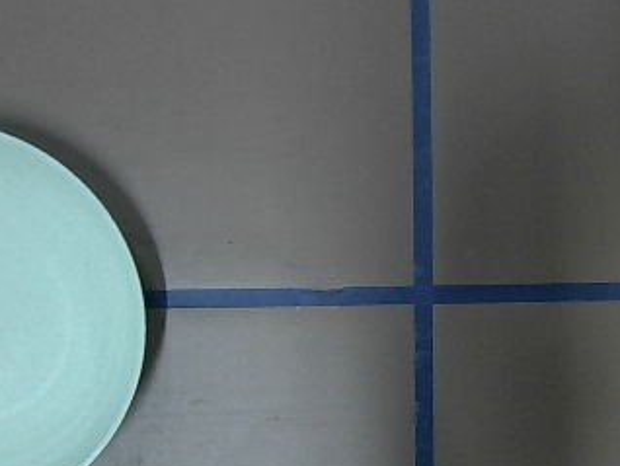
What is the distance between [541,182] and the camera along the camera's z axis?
1.527 ft

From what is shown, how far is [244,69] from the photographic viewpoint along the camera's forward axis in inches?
18.52

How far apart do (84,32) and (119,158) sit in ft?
0.22

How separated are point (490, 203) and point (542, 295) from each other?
0.06m

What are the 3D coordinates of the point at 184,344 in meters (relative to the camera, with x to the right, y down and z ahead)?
(-0.066, 0.059, 0.477)

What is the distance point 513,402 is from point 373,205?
129mm

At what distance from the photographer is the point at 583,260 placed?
46.6 cm

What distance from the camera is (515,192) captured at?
0.47m

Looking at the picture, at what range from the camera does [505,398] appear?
471mm

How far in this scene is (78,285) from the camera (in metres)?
0.47

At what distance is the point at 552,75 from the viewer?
46.3cm

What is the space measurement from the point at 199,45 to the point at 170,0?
1.04 inches

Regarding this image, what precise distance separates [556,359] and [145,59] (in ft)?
0.87

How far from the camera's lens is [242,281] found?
47.5 centimetres

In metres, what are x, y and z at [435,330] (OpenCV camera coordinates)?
(0.066, 0.051, 0.471)

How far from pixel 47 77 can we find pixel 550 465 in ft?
1.09

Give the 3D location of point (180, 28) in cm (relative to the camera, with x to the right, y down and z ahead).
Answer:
(-6.5, -10.4, 47.1)

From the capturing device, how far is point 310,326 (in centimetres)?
47.4
